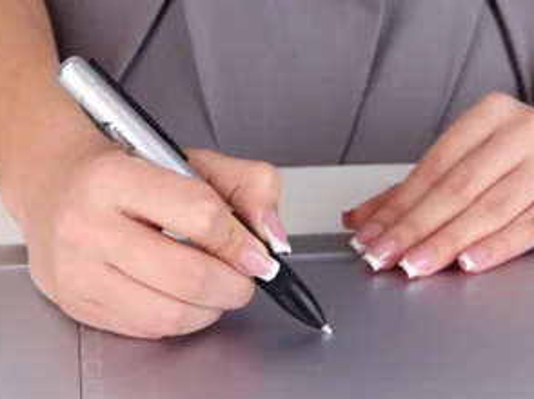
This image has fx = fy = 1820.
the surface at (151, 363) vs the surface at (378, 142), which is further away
The surface at (378, 142).
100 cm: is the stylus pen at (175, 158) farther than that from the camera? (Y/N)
N.
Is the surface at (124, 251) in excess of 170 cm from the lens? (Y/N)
N.
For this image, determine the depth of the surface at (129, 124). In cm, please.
75.2 cm.
